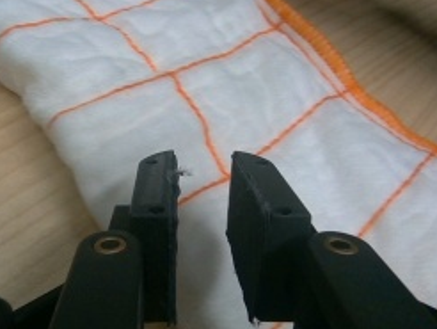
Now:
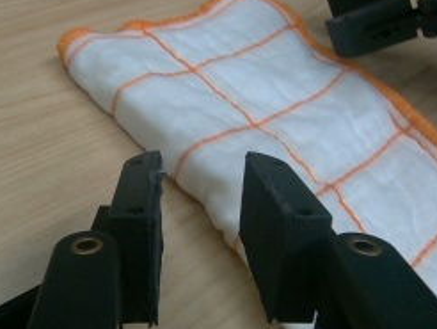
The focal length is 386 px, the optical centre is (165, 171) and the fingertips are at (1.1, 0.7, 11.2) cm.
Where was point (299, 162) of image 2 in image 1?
[139, 52]
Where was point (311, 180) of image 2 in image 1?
[150, 69]
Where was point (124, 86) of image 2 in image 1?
out of view
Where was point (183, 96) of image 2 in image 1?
out of view
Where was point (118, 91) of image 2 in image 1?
out of view
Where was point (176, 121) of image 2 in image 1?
out of view
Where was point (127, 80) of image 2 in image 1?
out of view
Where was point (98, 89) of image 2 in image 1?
out of view
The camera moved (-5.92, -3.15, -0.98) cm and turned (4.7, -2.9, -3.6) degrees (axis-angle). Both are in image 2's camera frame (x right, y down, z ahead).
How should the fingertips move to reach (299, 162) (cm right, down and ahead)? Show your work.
Match in image 1: (139, 52)
Lens distortion: small
Without the rotation = (139, 52) rotated by (-4.7, 2.9, 3.6) degrees = (165, 85)
Disparity in x = 165 - 299 = -134 px
Pixels from centre = 165 - 165 = 0 px
Depth = (focal length × move right - pixels from centre × move ahead) / disparity = (386 × (-5.92) - 0 × (-0.98)) / (-134) = (-2285.12 - 0) / (-134) = -2285.12 / (-134) = 17.1 cm
Right of the camera = (x - centre x) × depth / focal length = (299 - 165) × 17.1 / 386 = 5.9 cm
Down from the camera = (y - centre y) × depth / focal length = (162 - 171) × 17.1 / 386 = -0.4 cm
Offset = (right, down, depth) - fingertips = (5.9, -0.4, 17.1) - (1.1, 0.7, 11.2) = (4.8, -1.1, 5.9) cm
If I closed now, would that point be between the fingertips? no
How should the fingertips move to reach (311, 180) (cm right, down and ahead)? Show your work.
Match in image 1: (150, 69)
Lens distortion: small
Without the rotation = (150, 69) rotated by (-4.7, 2.9, 3.6) degrees = (175, 102)
Disparity in x = 175 - 311 = -136 px
Pixels from centre = 175 - 165 = 10 px
Depth = (focal length × move right - pixels from centre × move ahead) / disparity = (386 × (-5.92) - 10 × (-0.98)) / (-136) = (-2285.12 - (-9.8)) / (-136) = -2275.32 / (-136) = 16.7 cm
Right of the camera = (x - centre x) × depth / focal length = (311 - 165) × 16.7 / 386 = 6.3 cm
Down from the camera = (y - centre y) × depth / focal length = (180 - 171) × 16.7 / 386 = 0.4 cm
Offset = (right, down, depth) - fingertips = (6.3, 0.4, 16.7) - (1.1, 0.7, 11.2) = (5.2, -0.3, 5.5) cm
If I closed now, would that point be between the fingertips? no
